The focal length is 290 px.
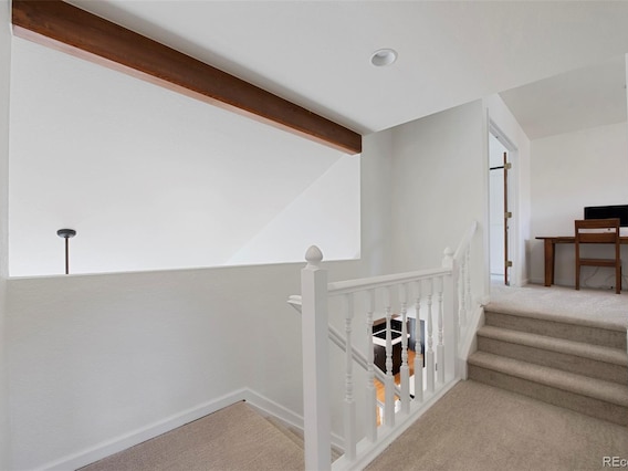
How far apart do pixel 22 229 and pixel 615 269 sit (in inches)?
237

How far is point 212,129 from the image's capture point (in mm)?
2300

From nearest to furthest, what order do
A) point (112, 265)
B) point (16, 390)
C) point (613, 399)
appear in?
point (16, 390), point (613, 399), point (112, 265)

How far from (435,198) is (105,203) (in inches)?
125

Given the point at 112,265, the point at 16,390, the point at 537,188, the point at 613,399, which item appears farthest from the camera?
the point at 537,188

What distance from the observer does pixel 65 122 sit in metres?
1.84

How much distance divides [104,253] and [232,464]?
7.81 feet

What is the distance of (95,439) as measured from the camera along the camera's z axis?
5.08 ft

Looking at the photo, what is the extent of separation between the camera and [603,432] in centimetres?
157

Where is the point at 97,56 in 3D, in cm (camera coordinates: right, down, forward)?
(-106, -88, 147)

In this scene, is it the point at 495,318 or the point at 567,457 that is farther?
the point at 495,318

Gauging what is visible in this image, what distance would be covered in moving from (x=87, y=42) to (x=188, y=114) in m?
0.72

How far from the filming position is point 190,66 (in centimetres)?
175

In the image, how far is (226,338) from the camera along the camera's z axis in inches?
80.3

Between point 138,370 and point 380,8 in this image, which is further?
point 138,370

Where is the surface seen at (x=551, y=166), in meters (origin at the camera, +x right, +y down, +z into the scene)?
(3.48, -1.01, 4.23)

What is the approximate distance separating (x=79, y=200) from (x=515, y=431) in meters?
3.29

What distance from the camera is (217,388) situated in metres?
1.99

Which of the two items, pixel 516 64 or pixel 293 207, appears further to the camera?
pixel 293 207

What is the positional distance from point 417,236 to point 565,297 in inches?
61.7

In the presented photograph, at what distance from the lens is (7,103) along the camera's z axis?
1.27 metres

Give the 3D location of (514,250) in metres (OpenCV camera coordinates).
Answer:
(2.64, 0.19, 3.80)

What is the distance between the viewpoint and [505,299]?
2.89 meters
